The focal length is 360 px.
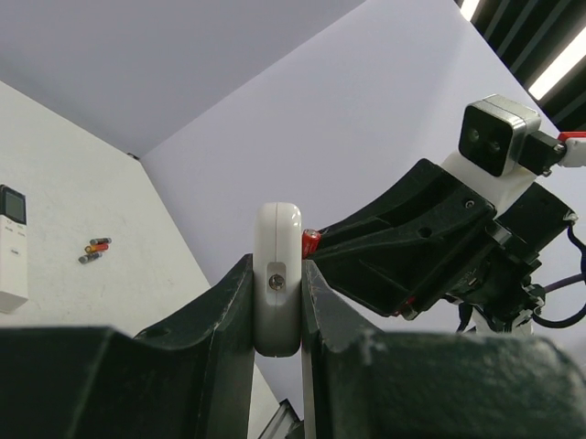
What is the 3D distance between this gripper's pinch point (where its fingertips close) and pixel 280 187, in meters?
0.766

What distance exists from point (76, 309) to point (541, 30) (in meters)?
2.497

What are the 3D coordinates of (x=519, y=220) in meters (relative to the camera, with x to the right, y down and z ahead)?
(0.177, -0.002, 0.277)

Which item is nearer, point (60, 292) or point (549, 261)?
point (60, 292)

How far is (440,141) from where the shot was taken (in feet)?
2.822

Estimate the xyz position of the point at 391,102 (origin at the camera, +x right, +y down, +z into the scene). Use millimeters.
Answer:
(251, -303, 897)

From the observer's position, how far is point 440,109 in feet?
2.868

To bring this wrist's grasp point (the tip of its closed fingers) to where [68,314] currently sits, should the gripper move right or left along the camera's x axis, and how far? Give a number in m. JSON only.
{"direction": "left", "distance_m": 0.247}

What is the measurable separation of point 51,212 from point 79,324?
0.175m

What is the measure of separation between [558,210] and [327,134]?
2.254 ft

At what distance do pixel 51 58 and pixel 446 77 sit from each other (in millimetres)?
852

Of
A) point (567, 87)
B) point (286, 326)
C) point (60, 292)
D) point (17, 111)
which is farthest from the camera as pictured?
point (567, 87)

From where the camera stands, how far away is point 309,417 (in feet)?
0.095

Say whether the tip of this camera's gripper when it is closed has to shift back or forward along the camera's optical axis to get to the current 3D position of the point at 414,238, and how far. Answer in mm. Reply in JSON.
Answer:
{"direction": "forward", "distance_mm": 67}

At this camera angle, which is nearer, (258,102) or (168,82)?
(168,82)

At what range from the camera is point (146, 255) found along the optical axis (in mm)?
657

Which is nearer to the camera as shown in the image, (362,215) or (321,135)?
(362,215)

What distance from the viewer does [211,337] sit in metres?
0.071

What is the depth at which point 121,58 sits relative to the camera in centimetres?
70.4

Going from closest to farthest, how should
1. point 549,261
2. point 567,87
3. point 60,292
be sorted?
point 60,292 < point 549,261 < point 567,87

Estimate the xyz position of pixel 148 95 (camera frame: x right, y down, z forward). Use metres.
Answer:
(-0.329, -0.297, 0.827)

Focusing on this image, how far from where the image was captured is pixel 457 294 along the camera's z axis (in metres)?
0.285

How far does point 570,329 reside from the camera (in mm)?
747

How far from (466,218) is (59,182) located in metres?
0.575

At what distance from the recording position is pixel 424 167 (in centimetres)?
24.9

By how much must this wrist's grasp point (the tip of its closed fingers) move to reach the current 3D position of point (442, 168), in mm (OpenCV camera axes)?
(108, -55, 95)

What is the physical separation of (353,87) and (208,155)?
0.420 metres
